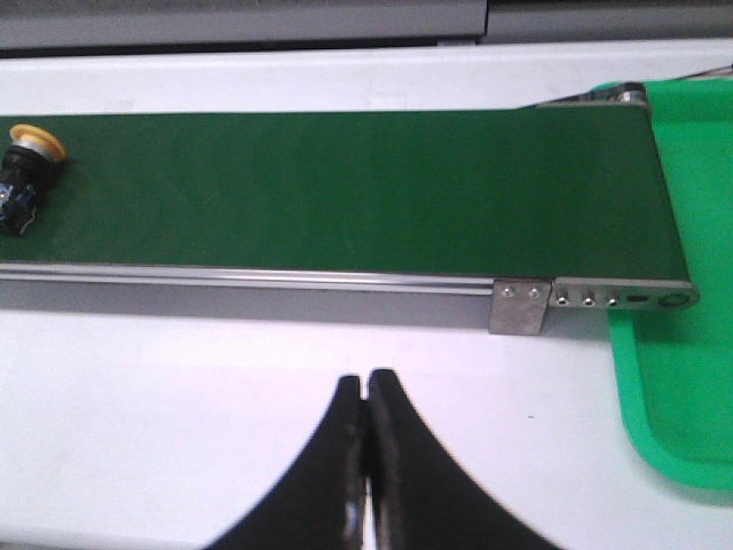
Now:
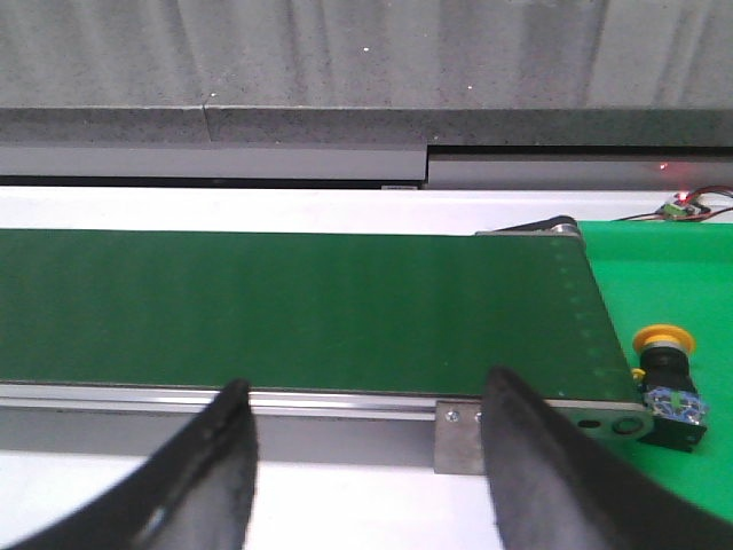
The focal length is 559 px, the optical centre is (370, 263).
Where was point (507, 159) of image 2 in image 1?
[575, 7]
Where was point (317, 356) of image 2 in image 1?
[383, 239]
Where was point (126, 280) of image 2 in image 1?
[200, 165]
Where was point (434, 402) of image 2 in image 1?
[492, 281]
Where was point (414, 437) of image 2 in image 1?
[471, 304]
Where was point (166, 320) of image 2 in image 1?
[243, 205]
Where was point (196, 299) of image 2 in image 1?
[267, 184]
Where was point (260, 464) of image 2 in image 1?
[336, 327]
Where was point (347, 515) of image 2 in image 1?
[413, 369]
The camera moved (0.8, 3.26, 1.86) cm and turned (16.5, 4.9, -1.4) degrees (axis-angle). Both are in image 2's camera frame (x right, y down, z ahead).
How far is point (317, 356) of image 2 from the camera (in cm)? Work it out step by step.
In image 1: (383, 239)
Lens distortion: small
Without the rotation = (383, 239) rotated by (-16.5, -4.9, 1.4) degrees = (333, 403)
Parallax in y = 403 - 356 = 47 px
Pixels from centre = 403 - 263 = 140 px
Depth = (focal length · move down - pixels from centre · move ahead) / parallax = (559 · 3.26 - 140 · 1.86) / 47 = (1822.34 - 260.4) / 47 = 1561.94 / 47 = 33.2 cm
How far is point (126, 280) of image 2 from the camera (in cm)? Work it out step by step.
In image 1: (200, 165)
Lens distortion: small
Without the rotation = (200, 165) rotated by (-16.5, -4.9, 1.4) degrees = (148, 322)
Parallax in y = 322 - 280 = 42 px
Pixels from centre = 322 - 263 = 59 px
Depth = (focal length · move down - pixels from centre · move ahead) / parallax = (559 · 3.26 - 59 · 1.86) / 42 = (1822.34 - 109.74) / 42 = 1712.6 / 42 = 40.8 cm
